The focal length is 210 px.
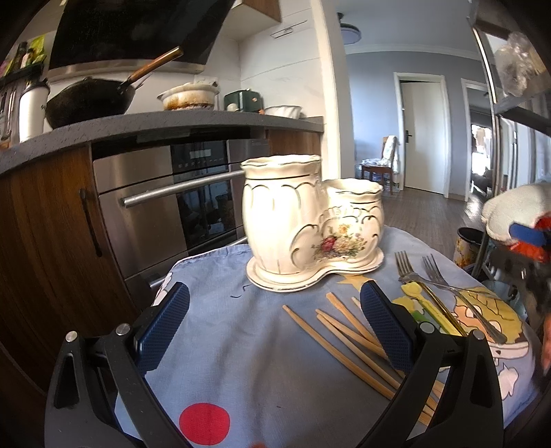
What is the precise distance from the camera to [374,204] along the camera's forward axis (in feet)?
0.72

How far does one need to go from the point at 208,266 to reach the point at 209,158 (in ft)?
1.26

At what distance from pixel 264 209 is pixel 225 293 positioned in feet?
0.38

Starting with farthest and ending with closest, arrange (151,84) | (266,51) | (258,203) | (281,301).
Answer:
(266,51)
(151,84)
(281,301)
(258,203)

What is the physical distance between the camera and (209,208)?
23.54 inches

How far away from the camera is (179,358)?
0.490 ft

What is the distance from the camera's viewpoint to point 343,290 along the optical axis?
0.783 feet

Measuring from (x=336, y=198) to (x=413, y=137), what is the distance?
3780 mm

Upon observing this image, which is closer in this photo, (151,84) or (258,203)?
(258,203)

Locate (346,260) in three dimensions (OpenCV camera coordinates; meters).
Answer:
(0.089, 0.042, 0.245)

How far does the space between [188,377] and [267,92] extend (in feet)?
4.60

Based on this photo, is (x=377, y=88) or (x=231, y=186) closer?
(x=231, y=186)

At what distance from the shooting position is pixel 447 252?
1.21 metres

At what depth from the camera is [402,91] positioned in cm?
259.4

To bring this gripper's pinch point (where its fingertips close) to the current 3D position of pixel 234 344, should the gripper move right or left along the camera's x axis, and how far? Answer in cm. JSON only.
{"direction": "left", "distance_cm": 3.5}

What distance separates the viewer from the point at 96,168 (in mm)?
325

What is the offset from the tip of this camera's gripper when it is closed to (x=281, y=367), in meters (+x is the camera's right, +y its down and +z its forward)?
(0.007, 0.082, 0.017)

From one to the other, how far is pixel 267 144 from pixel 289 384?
743 mm

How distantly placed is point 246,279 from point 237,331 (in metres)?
0.09

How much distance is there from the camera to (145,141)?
1.502 ft

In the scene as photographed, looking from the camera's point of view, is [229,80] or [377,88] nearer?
[229,80]

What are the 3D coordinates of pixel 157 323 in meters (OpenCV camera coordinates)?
(-0.047, 0.040, 0.071)

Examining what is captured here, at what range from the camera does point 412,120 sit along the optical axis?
2.71 m

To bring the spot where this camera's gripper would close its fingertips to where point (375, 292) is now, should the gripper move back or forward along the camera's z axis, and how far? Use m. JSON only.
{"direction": "back", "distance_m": 0.037}

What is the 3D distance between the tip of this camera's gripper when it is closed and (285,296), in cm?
11.6

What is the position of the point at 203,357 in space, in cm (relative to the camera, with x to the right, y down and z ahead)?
(-6.1, 11.5, 15.2)

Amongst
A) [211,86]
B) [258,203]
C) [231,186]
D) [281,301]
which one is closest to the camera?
[258,203]
